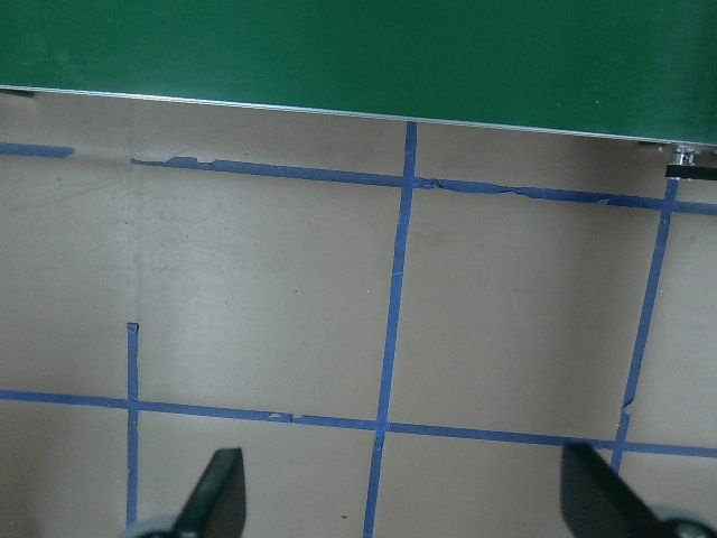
<question>Which one's nearer, the spot at pixel (559, 192) or the spot at pixel (167, 49)?</question>
<answer>The spot at pixel (167, 49)</answer>
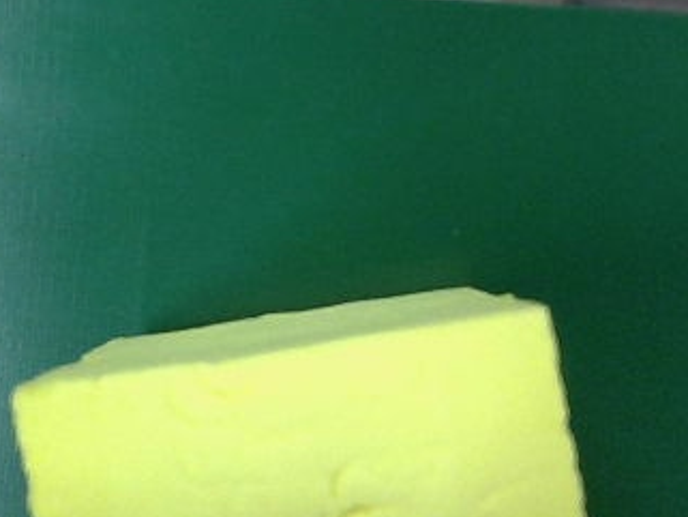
<question>Which one's nearer, the spot at pixel (539, 333) or the spot at pixel (609, 119)?</question>
<answer>The spot at pixel (539, 333)</answer>
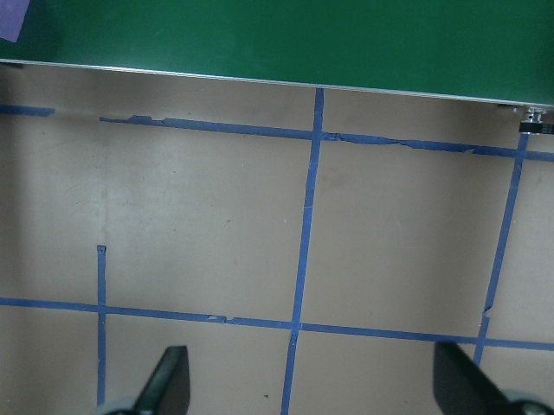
<question>Which one's nearer, the spot at pixel (290, 33) or the spot at pixel (429, 130)?</question>
<answer>The spot at pixel (290, 33)</answer>
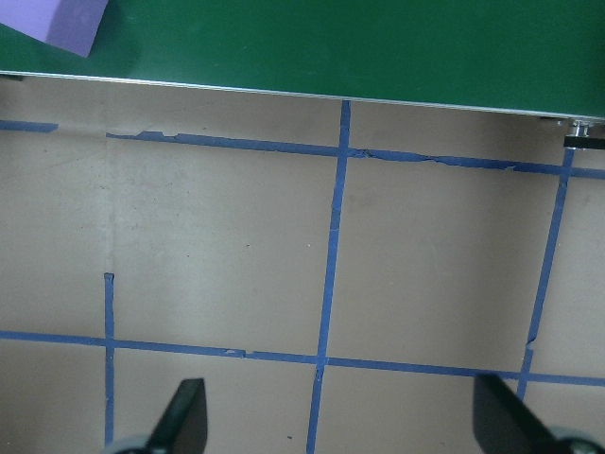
<question>Which one's nearer, the spot at pixel (592, 403) or the spot at pixel (202, 46)?</question>
<answer>The spot at pixel (202, 46)</answer>
